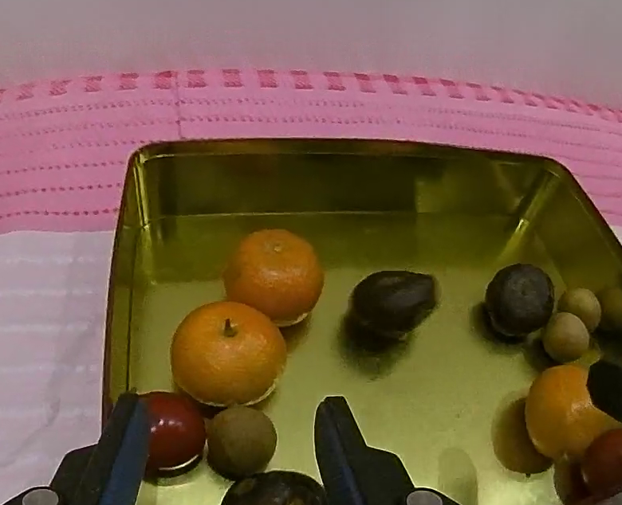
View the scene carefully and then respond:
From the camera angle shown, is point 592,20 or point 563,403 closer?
point 563,403

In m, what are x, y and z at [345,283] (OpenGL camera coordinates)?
(0.017, -0.015, -0.235)

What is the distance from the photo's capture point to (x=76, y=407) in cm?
17.0

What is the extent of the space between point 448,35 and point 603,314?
0.248 metres

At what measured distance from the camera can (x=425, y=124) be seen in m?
0.345

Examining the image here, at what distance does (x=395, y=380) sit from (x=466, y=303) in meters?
0.063

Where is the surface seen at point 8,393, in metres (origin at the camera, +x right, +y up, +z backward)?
(-0.121, -0.058, -0.166)

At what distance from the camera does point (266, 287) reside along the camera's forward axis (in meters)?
0.192

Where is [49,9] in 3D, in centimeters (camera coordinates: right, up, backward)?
(-17.4, 17.5, -27.8)

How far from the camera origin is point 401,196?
263 millimetres

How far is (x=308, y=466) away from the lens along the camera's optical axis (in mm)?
173

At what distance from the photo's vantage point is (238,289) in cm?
19.3

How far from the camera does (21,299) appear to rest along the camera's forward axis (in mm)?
197

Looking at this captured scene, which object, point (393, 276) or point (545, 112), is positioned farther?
point (545, 112)

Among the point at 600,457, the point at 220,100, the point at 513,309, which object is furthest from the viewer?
the point at 220,100

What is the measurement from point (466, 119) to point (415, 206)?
0.134m

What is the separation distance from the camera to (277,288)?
193 millimetres

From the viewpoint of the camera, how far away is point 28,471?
148 millimetres

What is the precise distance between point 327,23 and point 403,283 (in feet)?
0.751

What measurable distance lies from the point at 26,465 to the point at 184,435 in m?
0.067

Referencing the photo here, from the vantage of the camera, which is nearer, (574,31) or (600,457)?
(600,457)

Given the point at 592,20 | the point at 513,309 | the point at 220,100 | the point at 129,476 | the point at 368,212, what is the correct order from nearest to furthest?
the point at 129,476
the point at 513,309
the point at 368,212
the point at 220,100
the point at 592,20

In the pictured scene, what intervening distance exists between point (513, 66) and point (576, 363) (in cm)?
28.0
